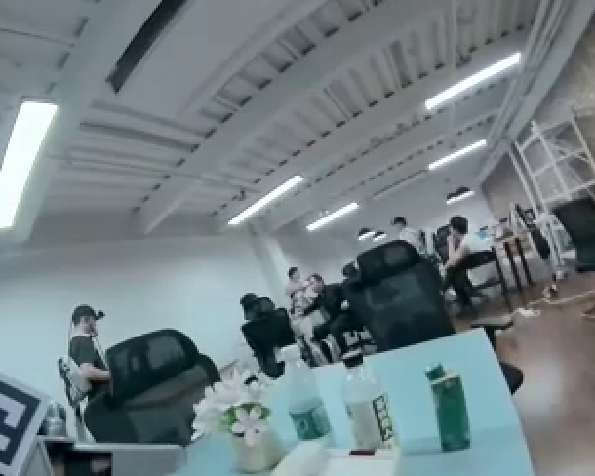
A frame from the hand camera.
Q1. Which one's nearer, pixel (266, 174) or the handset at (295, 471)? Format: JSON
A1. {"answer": "handset at (295, 471)"}

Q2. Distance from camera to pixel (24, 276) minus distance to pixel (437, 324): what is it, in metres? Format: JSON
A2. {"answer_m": 0.68}

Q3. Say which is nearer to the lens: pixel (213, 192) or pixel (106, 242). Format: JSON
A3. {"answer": "pixel (106, 242)"}

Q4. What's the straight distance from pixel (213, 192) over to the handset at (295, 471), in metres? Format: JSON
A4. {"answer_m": 4.27}

